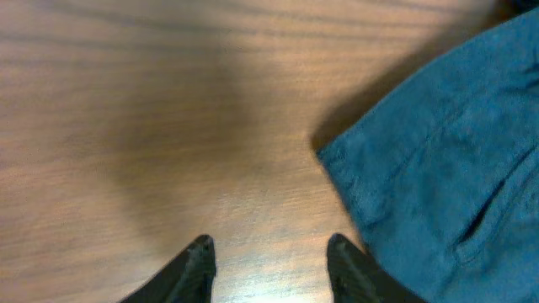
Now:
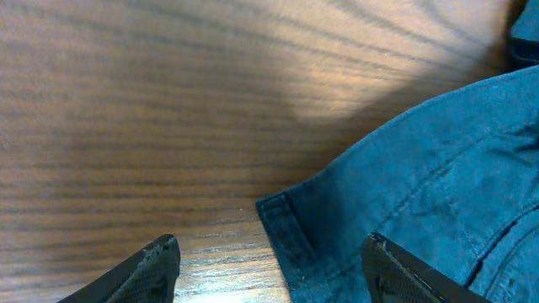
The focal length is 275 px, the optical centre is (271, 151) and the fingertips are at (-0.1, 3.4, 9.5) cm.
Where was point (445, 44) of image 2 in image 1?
[450, 7]
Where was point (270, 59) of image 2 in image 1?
[309, 50]
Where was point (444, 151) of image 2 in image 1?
[457, 97]
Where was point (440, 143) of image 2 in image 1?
[452, 91]
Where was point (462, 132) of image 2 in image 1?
[472, 78]
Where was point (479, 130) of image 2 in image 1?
[488, 75]
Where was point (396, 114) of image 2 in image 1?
[414, 73]
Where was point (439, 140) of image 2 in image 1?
[451, 88]
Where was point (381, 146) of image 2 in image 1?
[403, 99]
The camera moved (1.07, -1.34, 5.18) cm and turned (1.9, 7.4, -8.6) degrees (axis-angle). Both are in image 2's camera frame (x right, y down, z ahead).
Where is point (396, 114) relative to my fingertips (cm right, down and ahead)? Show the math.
In image 1: (414, 73)
Lens distortion: small
With the camera's turn undone = (414, 73) rotated by (-1.9, -7.4, 8.6) degrees = (379, 105)
Parallax in x = 379 − 396 = -17 px
Pixels from centre = 379 − 271 = 108 px
Depth = (focal length × move right − pixels from centre × move ahead) ÷ parallax = (275 × 1.07 − 108 × 5.18) ÷ (-17) = (294.25 − 559.44) ÷ (-17) = -265.19 ÷ (-17) = 15.6 cm
Right of the camera = (x − centre x) × depth ÷ focal length = (396 − 271) × 15.6 ÷ 275 = 7.1 cm
Down from the camera = (y − centre y) × depth ÷ focal length = (114 − 151) × 15.6 ÷ 275 = -2.1 cm
From the fingertips = (right, down, depth) − fingertips = (7.1, -2.1, 15.6) − (-0.1, 3.4, 9.5) = (7.2, -5.5, 6.1) cm
If I closed now, would that point be between the fingertips? no
